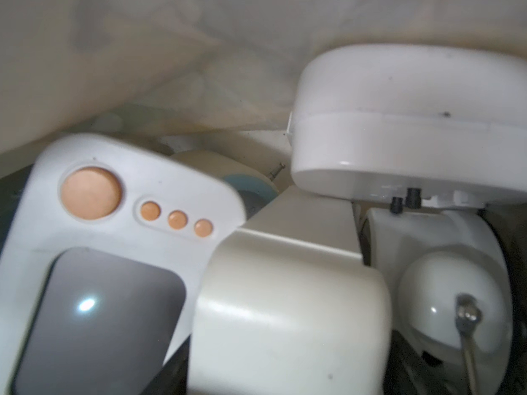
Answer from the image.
<question>When listing objects in order starting from the image's right edge, does the alarm clock located at (91, 288) come after or before the gripper?</question>
<answer>After</answer>
<question>A card covers exactly one half of the image, right or left. Which half must it be if the part of the white rounded case located at (420, 130) is hidden?</question>
<answer>Right</answer>
